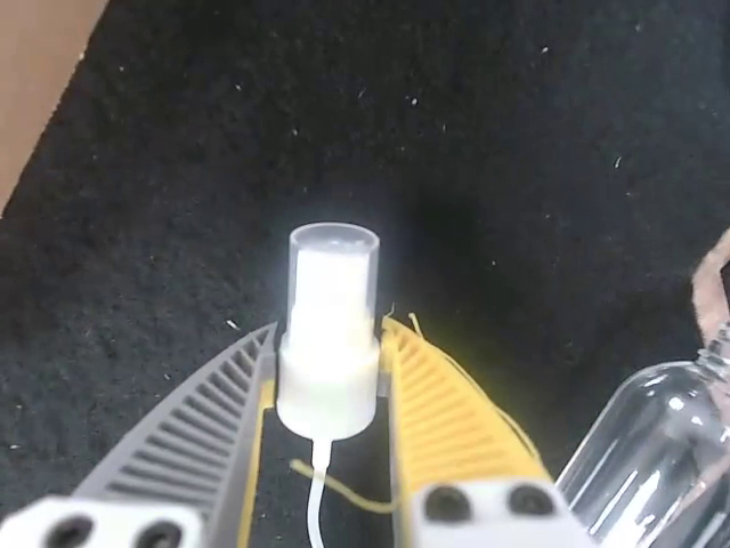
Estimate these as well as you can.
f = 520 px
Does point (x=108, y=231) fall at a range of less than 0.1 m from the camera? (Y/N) N
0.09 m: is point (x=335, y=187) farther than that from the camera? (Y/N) Y
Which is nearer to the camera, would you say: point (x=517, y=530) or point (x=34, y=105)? point (x=517, y=530)
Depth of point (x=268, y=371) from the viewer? about 0.114 m
